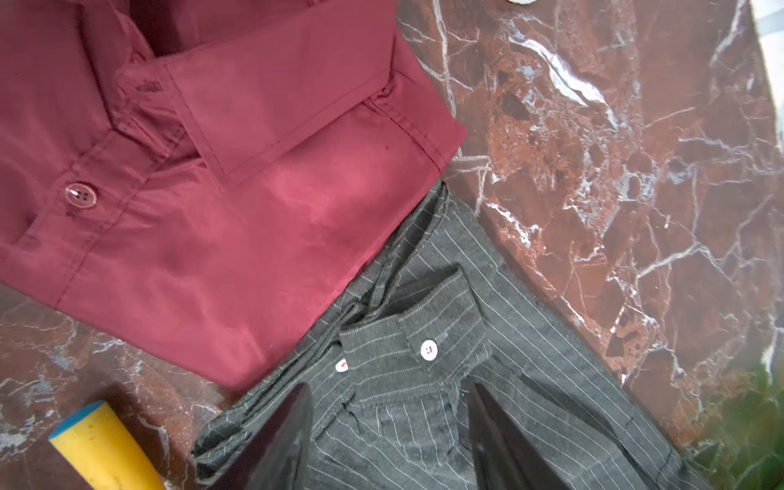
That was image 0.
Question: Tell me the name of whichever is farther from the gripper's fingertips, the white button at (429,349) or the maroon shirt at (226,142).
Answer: the maroon shirt

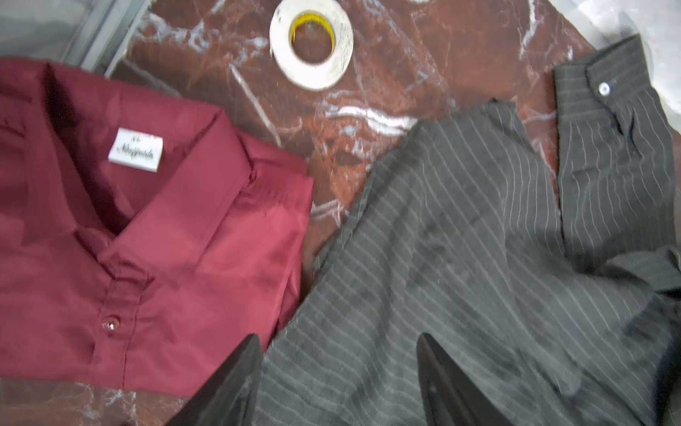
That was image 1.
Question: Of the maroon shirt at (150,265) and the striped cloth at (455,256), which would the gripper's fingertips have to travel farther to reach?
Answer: the striped cloth

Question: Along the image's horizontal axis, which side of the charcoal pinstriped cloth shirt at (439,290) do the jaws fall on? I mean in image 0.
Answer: left

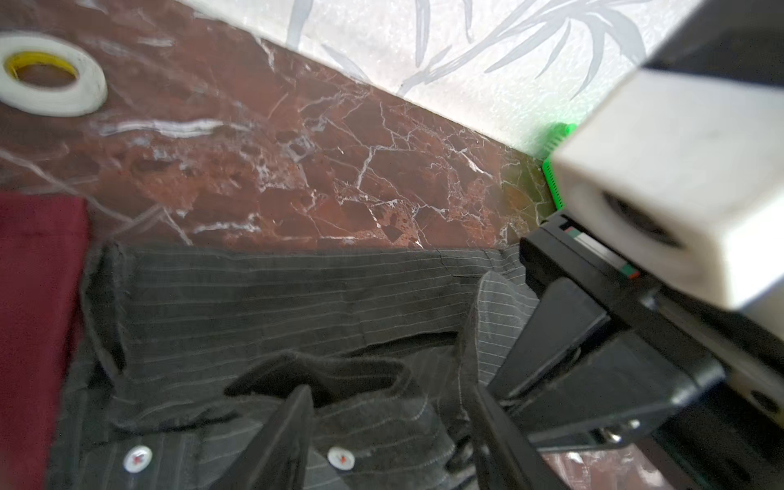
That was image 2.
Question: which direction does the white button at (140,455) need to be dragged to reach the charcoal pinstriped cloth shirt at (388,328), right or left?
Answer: right

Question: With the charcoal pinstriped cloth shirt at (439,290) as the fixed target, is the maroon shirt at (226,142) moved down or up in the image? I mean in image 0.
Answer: down

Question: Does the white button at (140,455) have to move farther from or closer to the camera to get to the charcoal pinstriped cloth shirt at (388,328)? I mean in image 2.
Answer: farther

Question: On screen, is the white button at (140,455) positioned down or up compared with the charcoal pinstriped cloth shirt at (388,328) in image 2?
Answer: down

